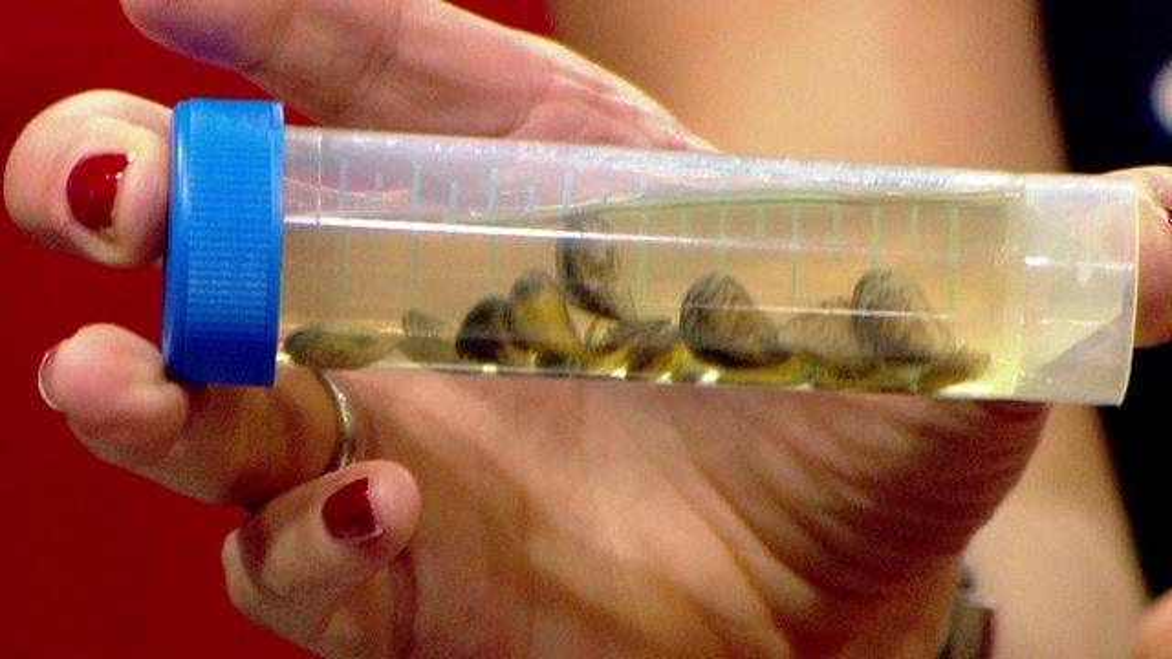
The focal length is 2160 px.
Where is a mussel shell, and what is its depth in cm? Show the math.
Position in the image: (337, 346)
Endpoints: (284, 346), (394, 346)
Span in the image = 394 - 284 = 110 px
True span ≈ 1.3 cm
Distance = focal length × true span / span in the image = 2160 × 1.3 / 110 = 25.5 cm
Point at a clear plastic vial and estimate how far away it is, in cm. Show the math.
Position in the image: (640, 262)
Endpoints: (171, 240), (1130, 291)
Span in the image = √((1130 - 171)² + (291 - 240)²) = 960 px
True span ≈ 12.0 cm
Distance = focal length × true span / span in the image = 2160 × 12.0 / 960 = 27.0 cm
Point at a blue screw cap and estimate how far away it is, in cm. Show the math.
Position in the image: (222, 242)
Endpoints: (218, 381), (229, 103)
Span in the image = √((229 - 218)² + (381 - 103)²) = 278 px
True span ≈ 3.2 cm
Distance = focal length × true span / span in the image = 2160 × 3.2 / 278 = 24.9 cm
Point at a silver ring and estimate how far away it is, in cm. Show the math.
Position in the image: (341, 421)
Endpoints: (325, 372), (347, 465)
Span in the image = √((347 - 325)² + (465 - 372)²) = 96 px
True span ≈ 1.3 cm
Distance = focal length × true span / span in the image = 2160 × 1.3 / 96 = 29.2 cm
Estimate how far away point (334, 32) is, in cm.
29.1
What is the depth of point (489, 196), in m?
0.269
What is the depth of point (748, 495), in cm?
32.0
